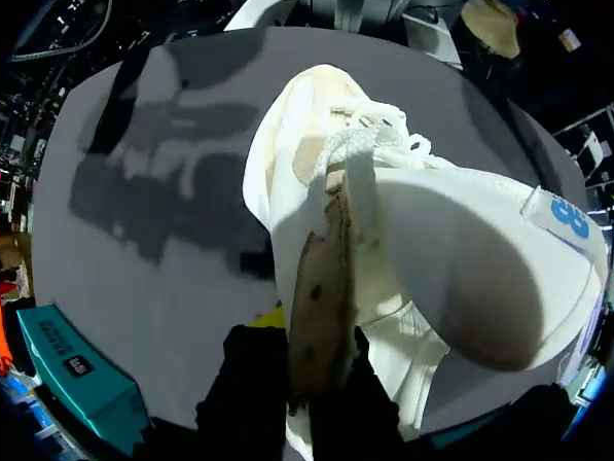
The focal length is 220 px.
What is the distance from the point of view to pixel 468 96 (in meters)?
0.21

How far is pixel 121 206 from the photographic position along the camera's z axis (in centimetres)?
22.4

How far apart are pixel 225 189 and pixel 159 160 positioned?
113 mm

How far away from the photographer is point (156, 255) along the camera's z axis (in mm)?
220

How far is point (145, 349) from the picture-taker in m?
0.22

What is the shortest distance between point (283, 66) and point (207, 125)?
123 millimetres

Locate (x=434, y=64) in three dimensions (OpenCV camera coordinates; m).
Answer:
(0.195, -0.252, 0.215)

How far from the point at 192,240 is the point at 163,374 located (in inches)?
8.57

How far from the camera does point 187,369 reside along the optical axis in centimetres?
21.4

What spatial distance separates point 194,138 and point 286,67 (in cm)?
14.6

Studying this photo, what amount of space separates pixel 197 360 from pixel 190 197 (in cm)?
20.3

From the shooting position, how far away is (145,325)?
0.22m

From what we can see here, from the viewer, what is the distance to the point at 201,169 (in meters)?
0.22

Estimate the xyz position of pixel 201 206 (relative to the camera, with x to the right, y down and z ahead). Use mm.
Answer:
(-117, -26, 219)

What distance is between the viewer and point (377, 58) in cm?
21.7

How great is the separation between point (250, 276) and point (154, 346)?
19.2 cm

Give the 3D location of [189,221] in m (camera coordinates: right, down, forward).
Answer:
(-0.131, -0.009, 0.219)

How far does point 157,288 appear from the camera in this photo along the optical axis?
0.22 meters
